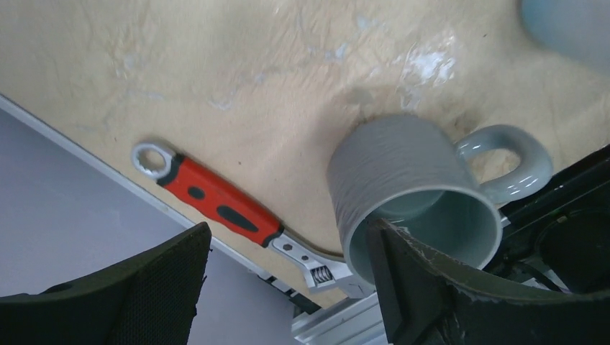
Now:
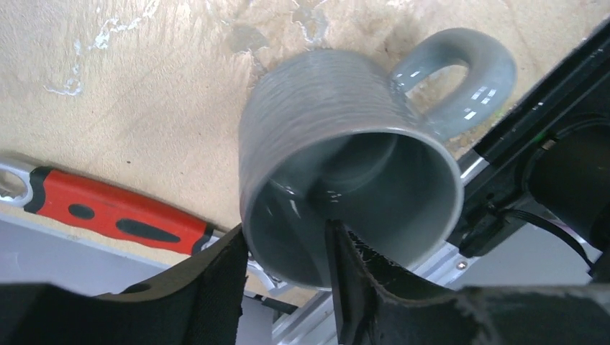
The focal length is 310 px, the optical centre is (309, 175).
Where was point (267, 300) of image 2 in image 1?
[297, 297]
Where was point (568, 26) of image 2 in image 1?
[593, 135]
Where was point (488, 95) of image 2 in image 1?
[531, 181]
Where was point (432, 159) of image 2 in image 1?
[481, 213]
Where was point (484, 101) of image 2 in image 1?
[527, 185]
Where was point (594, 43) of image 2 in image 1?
[608, 151]
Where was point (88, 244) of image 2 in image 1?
[177, 217]
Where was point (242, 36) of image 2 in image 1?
[357, 94]
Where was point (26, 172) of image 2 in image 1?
[170, 156]
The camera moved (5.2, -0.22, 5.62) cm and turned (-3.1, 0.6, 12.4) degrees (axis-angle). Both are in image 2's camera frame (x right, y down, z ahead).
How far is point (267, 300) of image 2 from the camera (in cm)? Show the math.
Match in image 1: (297, 297)
Lens distortion: small
Without the rotation = (297, 297) rotated by (3.1, -0.6, -12.4) degrees = (318, 278)
Disparity in x = 318 − 267 = 51 px
Pixels from centre = 318 − 309 = 9 px
Depth = (focal length × move right − pixels from centre × move ahead) / disparity = (310 × 5.2 − 9 × 5.62) / 51 = (1612 − 50.58) / 51 = 1561.42 / 51 = 30.6 cm
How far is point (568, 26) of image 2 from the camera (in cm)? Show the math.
Match in image 1: (593, 135)
Lens distortion: small
Without the rotation = (593, 135) rotated by (3.1, -0.6, -12.4) degrees = (574, 58)
Disparity in y = 58 − 26 = 32 px
Pixels from centre = 58 − 175 = -117 px
Depth = (focal length × move down − pixels from centre × move ahead) / disparity = (310 × (-0.22) − (-117) × 5.62) / 32 = (-68.2 − (-657.54)) / 32 = 589.34 / 32 = 18.4 cm
